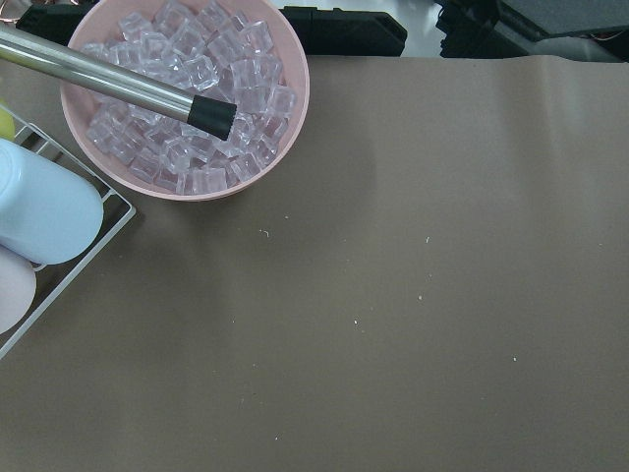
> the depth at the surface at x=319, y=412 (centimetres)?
43.1
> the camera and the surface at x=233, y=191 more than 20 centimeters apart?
yes
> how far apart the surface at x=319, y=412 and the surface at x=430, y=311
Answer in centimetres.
14.6
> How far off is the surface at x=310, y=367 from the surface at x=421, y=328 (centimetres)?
11.6
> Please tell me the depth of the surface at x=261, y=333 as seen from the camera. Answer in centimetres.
43.7
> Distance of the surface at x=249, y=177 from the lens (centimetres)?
40.2
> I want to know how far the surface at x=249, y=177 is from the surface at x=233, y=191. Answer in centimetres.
4.5
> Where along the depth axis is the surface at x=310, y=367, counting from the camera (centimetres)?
43.6
